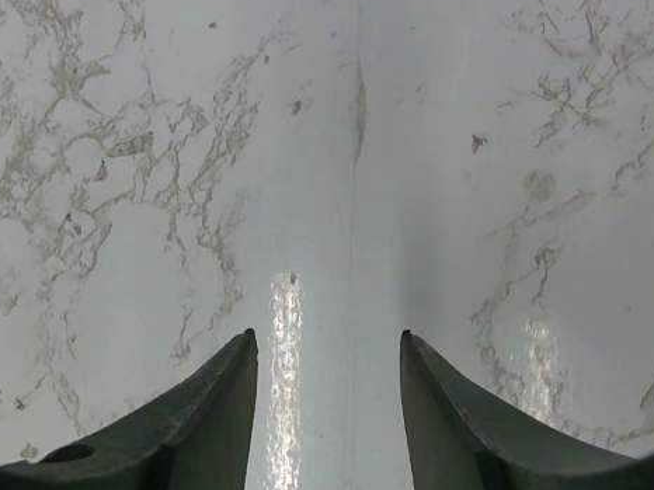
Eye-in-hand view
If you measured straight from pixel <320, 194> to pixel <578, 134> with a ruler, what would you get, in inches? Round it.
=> The distance is about 4 inches.
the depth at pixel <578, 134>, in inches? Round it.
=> The camera is 9 inches from pixel <578, 134>.
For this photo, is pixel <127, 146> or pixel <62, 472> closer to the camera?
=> That's pixel <62, 472>.
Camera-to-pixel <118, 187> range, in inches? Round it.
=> Around 11 inches.
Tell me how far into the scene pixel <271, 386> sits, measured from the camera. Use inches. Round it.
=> Looks like 10 inches.
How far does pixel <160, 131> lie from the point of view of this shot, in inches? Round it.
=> Estimated at 11 inches.
